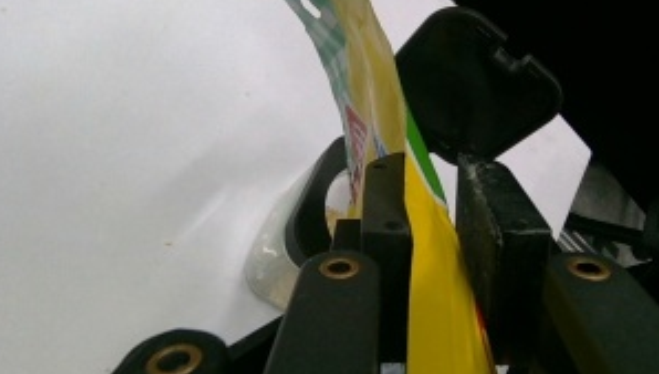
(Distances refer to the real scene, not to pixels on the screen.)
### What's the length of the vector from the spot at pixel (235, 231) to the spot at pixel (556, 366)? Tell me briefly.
Somewhere around 0.233 m.

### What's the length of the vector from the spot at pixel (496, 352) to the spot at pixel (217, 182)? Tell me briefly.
Somewhere around 0.231 m.

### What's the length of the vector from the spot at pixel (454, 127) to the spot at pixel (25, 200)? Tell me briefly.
Somewhere around 0.210 m.

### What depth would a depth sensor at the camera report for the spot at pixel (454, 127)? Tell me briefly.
Maybe 0.232 m.

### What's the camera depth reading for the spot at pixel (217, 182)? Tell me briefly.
Looks like 0.292 m.

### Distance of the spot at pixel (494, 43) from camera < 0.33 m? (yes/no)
Yes

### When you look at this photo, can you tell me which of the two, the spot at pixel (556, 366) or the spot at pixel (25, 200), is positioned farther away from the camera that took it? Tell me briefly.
The spot at pixel (25, 200) is farther.

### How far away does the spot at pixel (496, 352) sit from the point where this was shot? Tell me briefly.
Somewhere near 0.083 m.

